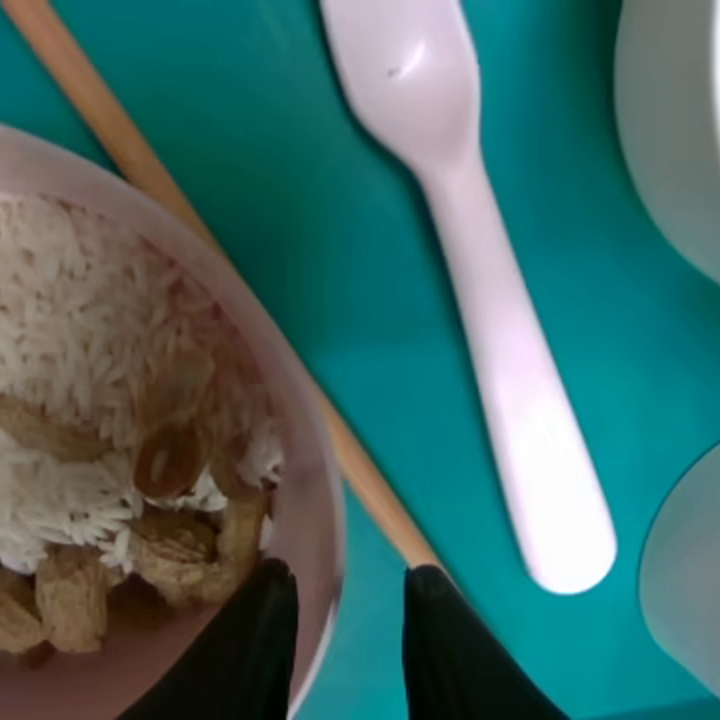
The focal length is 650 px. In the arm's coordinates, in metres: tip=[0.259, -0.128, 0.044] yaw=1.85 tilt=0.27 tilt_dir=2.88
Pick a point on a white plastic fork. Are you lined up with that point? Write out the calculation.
White plastic fork: pixel (401, 41)
Going straight down, the gripper lands at: (314, 461)
Error right in the image ~ 0.017 m
Error up in the image ~ 0.087 m
Image right, in the arm's axes = (cos(yaw), sin(yaw)) = (cos(1.85), sin(1.85)) = (-0.276, 0.961)
Image up, in the arm's axes = (-sin(yaw), cos(yaw)) = (-0.961, -0.276)
Move = error right * image right + error up * image up = 0.017 * (-0.276, 0.961) + 0.087 * (-0.961, -0.276) = (-0.088, -0.008) m
Goal = tip + move = (0.259, -0.128) + (-0.088, -0.008) = (0.171, -0.136) m
Distance to move = sqrt((-0.088)**2 + (-0.008)**2) = 0.088 m
Lined up (within 0.02 m)? 0.088 >= 0.02, so no
